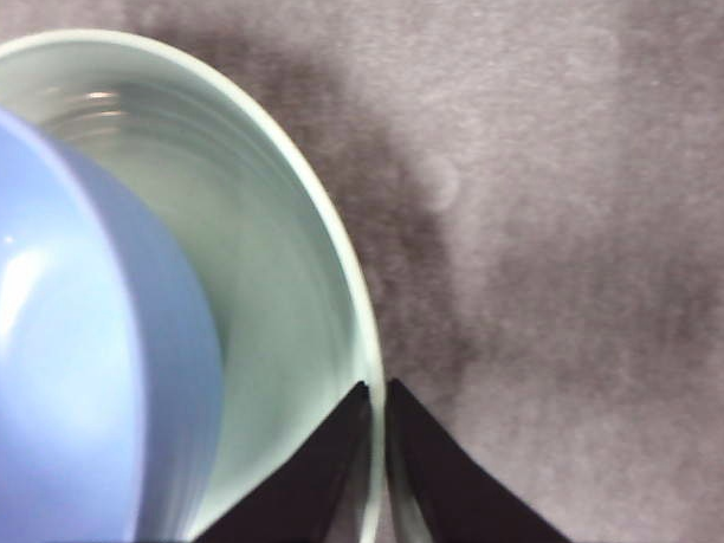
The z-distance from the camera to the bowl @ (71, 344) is 16.4 cm.
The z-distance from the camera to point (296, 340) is 14.1 cm.
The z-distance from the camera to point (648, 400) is 12.3 cm.
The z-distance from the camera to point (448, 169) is 14.0 cm.
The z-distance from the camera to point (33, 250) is 16.6 cm.
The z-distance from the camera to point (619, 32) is 12.8 cm.
